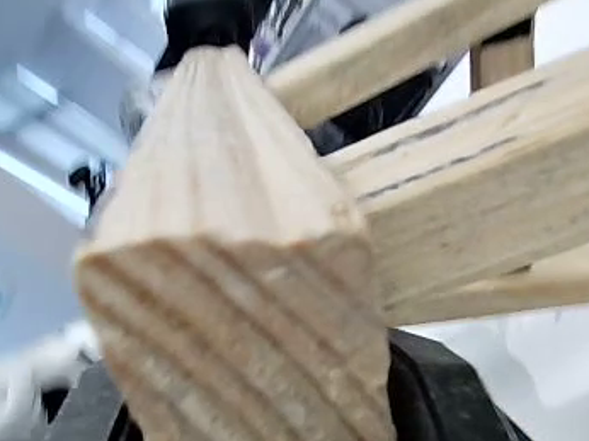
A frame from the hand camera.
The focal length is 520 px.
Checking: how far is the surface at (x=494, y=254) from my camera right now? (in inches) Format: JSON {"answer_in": 3.2}
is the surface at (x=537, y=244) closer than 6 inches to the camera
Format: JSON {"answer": true}
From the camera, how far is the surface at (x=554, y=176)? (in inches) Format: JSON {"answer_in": 3.2}
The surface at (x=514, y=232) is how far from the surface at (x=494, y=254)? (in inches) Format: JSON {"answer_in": 0.2}
